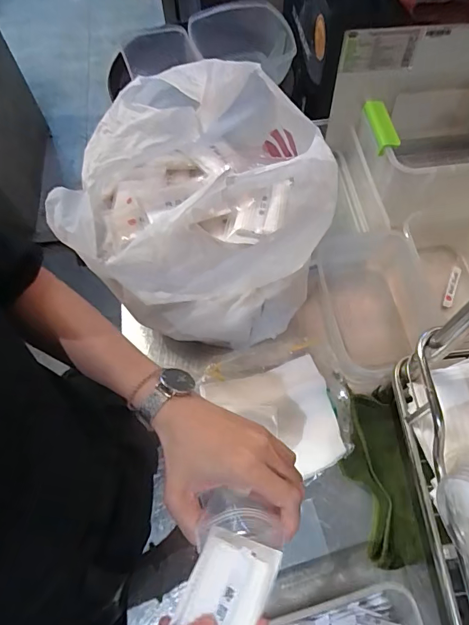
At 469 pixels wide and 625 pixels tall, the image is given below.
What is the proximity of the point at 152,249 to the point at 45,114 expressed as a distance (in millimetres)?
2002

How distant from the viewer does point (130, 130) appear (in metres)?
0.49

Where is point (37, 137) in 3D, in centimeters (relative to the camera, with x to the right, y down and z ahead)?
(-79.9, -71.9, 179.5)

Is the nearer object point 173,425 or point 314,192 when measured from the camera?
point 173,425

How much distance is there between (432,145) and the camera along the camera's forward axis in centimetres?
76.2

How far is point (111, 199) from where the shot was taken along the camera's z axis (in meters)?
0.62

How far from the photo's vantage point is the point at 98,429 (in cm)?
42.7

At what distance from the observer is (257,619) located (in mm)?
283

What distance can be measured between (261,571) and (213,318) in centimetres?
29.5

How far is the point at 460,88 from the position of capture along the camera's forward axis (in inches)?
26.09

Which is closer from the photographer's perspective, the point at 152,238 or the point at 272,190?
the point at 152,238

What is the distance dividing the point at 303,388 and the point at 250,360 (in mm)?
87

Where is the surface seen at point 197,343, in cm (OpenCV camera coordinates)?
(-5.0, 4.4, 60.1)

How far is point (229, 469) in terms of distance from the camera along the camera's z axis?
1.053 ft

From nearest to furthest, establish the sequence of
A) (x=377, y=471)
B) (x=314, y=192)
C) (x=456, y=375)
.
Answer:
(x=314, y=192) → (x=456, y=375) → (x=377, y=471)

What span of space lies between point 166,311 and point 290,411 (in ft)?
0.68

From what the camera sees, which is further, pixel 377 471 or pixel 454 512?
pixel 377 471

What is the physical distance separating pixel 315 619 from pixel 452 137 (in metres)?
0.80

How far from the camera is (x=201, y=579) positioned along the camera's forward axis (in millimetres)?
307

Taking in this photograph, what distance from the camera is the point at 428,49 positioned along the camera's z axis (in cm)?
61.4

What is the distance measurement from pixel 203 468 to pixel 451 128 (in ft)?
2.46

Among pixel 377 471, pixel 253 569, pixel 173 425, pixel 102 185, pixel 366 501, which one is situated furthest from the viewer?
pixel 366 501

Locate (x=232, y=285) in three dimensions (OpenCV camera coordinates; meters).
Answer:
(-0.001, -0.029, 0.451)
